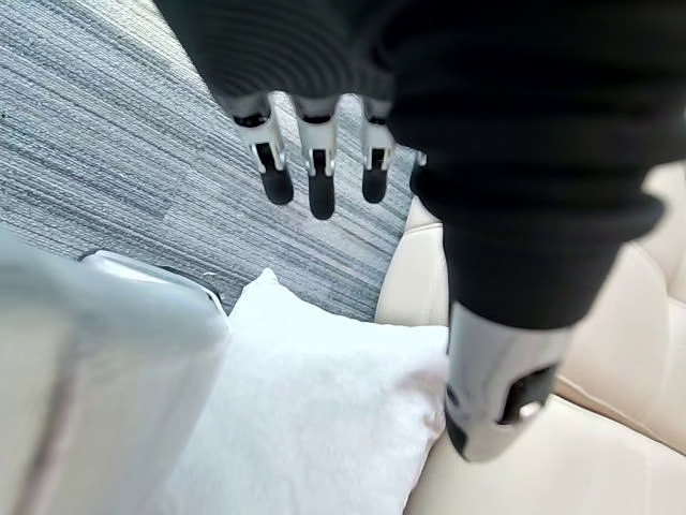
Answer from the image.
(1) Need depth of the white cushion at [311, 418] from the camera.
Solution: 0.345 m
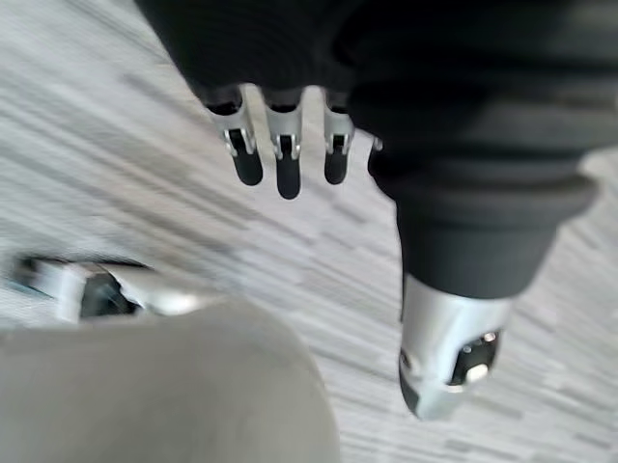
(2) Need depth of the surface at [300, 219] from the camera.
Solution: 0.654 m
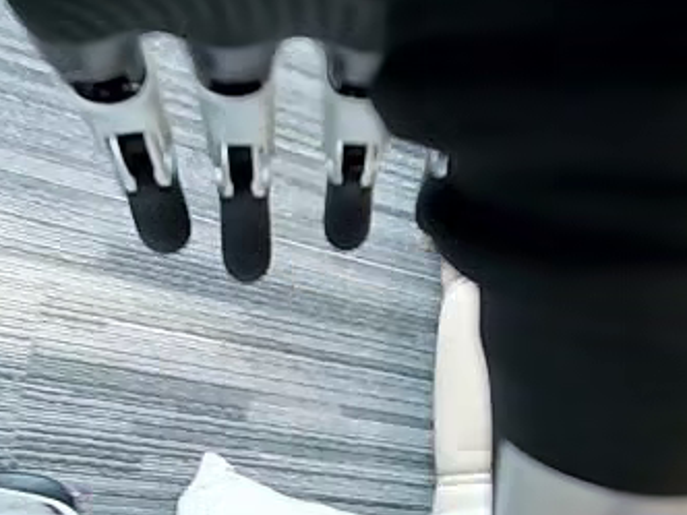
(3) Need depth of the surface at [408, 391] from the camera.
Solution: 0.703 m
